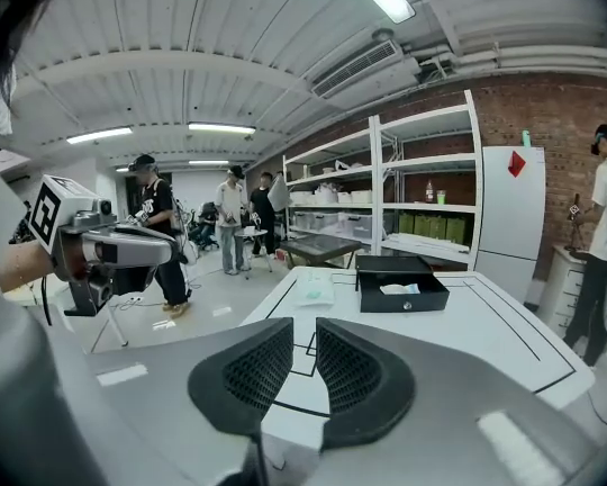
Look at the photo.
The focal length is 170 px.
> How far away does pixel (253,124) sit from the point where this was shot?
About 128.9 inches.
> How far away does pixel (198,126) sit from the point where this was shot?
About 90.7 inches.
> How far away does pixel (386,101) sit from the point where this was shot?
About 74.7 inches.
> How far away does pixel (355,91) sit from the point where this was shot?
About 70.4 inches.
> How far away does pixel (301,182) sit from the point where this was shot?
About 112.6 inches.
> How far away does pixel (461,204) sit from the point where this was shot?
About 59.2 inches.
